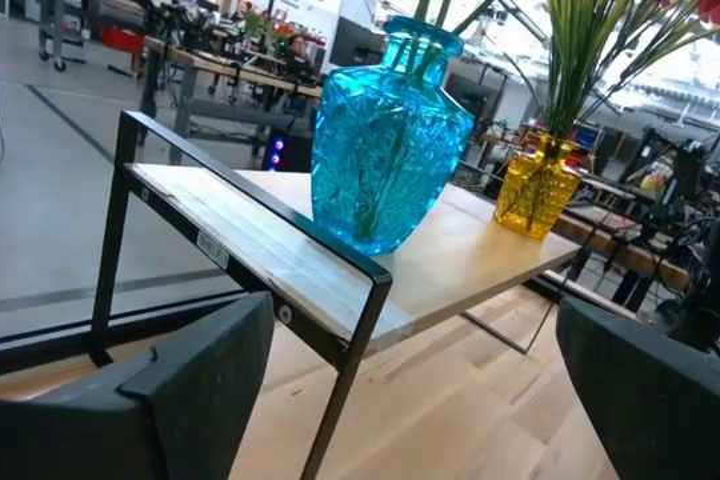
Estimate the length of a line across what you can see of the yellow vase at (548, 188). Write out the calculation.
True span ≈ 6.6 cm
Edge pixels: (507, 174), (571, 196)
Span in the image = √((571 - 507)² + (196 - 174)²) = 68 px
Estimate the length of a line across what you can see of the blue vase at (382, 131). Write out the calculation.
True span ≈ 8.3 cm
Edge pixels: (321, 103), (455, 165)
Span in the image = √((455 - 321)² + (165 - 103)²) = 148 px
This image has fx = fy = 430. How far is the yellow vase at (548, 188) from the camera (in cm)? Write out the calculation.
Depth = focal length · true span / span in the image = 430 · 6.6 / 68 = 41.7 cm
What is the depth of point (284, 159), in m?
3.70
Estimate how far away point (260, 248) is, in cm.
21.5
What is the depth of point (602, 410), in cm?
8.9
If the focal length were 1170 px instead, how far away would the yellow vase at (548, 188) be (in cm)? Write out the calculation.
Depth = focal length · true span / span in the image = 1170 · 6.6 / 68 = 113.6 cm
